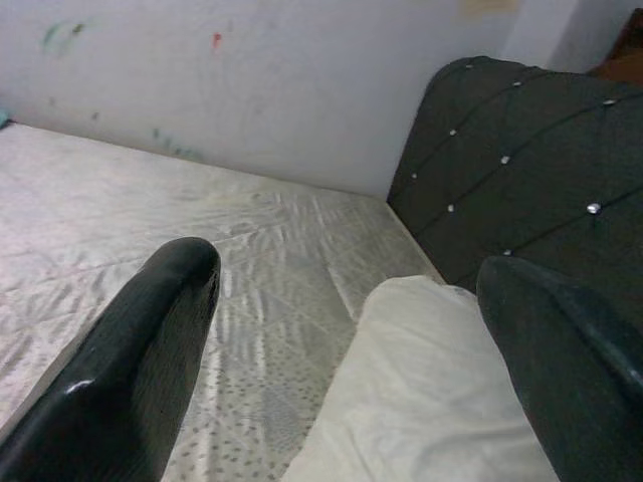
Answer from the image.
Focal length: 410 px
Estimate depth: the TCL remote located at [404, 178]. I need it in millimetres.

not in frame

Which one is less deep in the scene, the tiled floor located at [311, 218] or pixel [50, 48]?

not in this picture

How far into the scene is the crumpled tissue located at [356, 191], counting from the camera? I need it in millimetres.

not in view

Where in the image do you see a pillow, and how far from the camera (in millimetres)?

[423, 402], 454 mm

